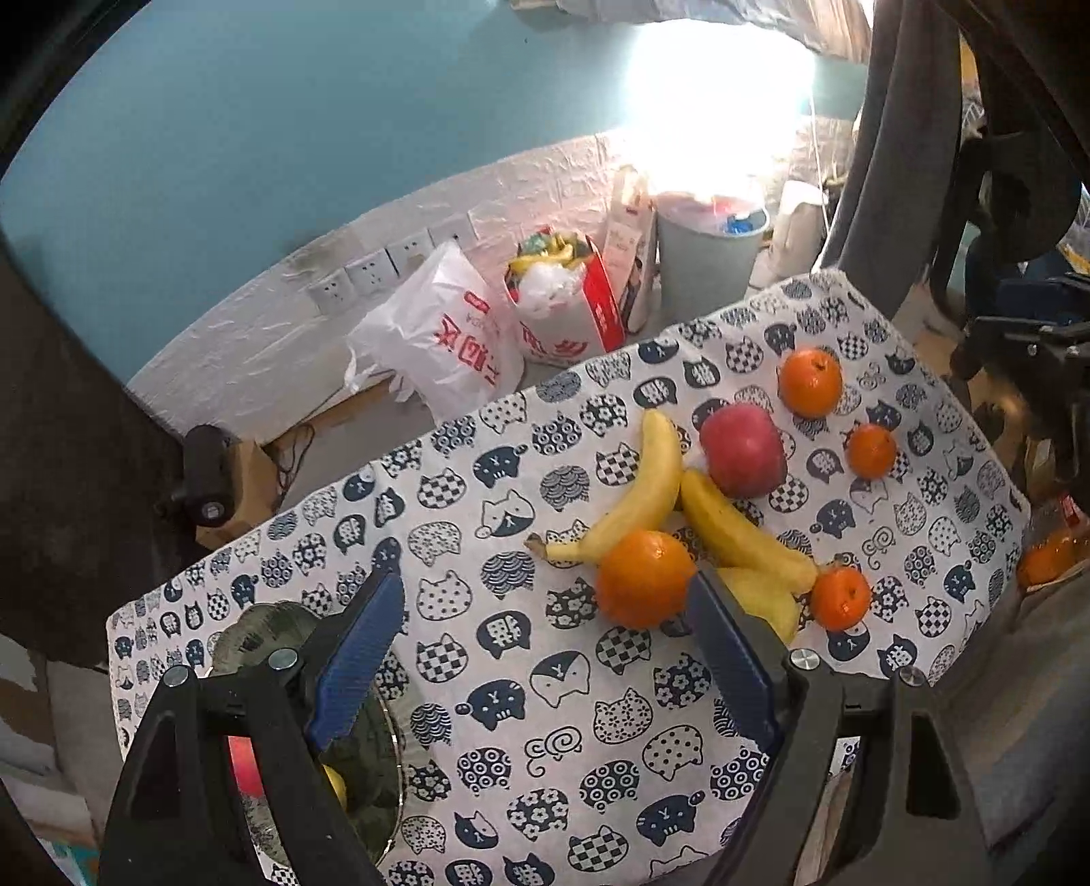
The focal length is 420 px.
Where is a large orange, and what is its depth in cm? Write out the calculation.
Location: (645, 573)
Endpoints: (627, 627), (659, 531)
Apparent span = √((659 - 627)² + (627 - 531)²) = 101 px
True span ≈ 6.4 cm
Distance = focal length × true span / apparent span = 420 × 6.4 / 101 = 26.6 cm
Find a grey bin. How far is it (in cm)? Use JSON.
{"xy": [706, 268], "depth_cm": 72.0}
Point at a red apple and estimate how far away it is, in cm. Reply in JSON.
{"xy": [740, 438], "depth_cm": 27.9}
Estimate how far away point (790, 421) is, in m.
0.344
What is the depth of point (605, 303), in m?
0.723
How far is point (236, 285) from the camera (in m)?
0.580
